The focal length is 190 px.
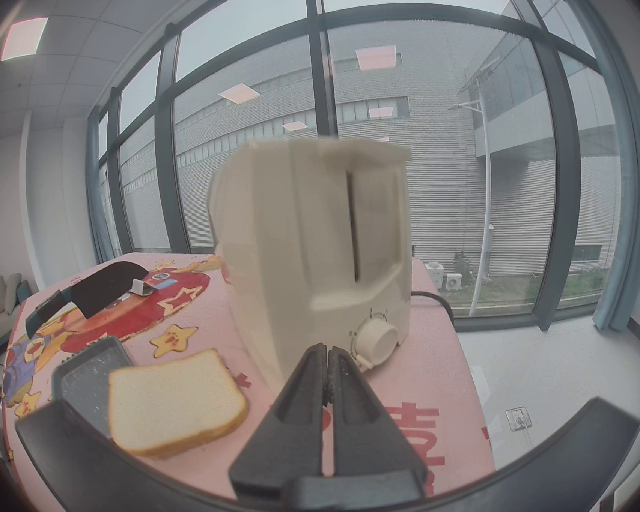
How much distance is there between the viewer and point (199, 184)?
1.403 meters

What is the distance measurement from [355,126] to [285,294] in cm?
111.2

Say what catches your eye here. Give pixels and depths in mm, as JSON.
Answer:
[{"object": "cream toaster", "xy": [306, 244], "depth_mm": 90}]

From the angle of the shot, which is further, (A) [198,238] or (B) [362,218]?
(A) [198,238]

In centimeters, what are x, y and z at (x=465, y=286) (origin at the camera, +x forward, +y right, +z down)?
(97.2, 85.2, 19.1)

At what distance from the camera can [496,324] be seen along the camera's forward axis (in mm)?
926

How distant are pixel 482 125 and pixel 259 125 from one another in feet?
4.308

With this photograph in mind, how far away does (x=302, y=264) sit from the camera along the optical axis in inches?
3.50

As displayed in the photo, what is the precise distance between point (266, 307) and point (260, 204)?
0.045 m

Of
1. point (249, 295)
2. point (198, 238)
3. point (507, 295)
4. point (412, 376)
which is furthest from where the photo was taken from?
point (198, 238)

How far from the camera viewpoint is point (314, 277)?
0.096m

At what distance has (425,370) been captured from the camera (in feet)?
0.415

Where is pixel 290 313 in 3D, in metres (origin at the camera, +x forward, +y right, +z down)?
(0.091, -0.014, 0.027)

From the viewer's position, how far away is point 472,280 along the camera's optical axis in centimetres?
95.0

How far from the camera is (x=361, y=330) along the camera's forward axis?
0.113 metres

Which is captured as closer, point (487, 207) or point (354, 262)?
point (354, 262)

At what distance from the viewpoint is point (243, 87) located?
1027 millimetres
